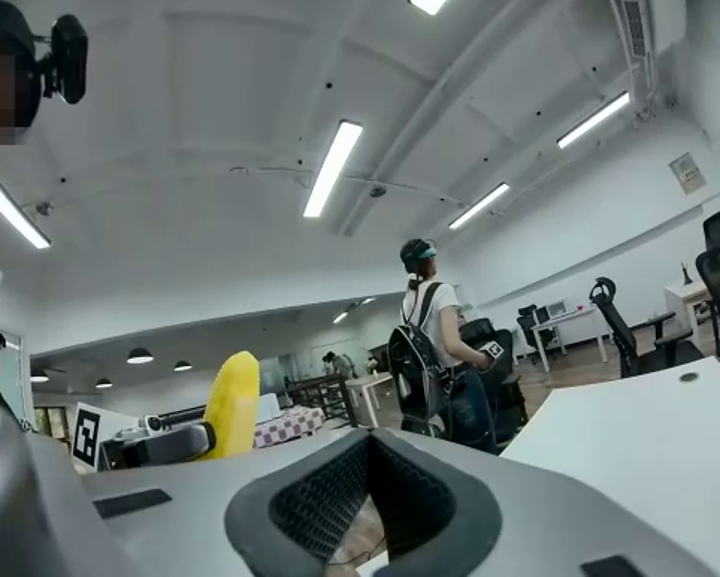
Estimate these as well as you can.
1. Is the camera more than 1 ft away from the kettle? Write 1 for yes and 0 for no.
There isn't a kettle in this view.
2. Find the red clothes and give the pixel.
I can't find the red clothes in this picture.
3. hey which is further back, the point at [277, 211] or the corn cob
Comparing the point at [277, 211] with the corn cob, the object at greater depth is the point at [277, 211].
